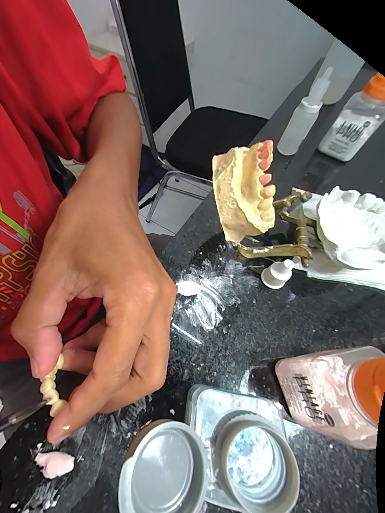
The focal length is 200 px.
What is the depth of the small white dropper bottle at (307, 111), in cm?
22.5
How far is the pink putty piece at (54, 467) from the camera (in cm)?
11.8
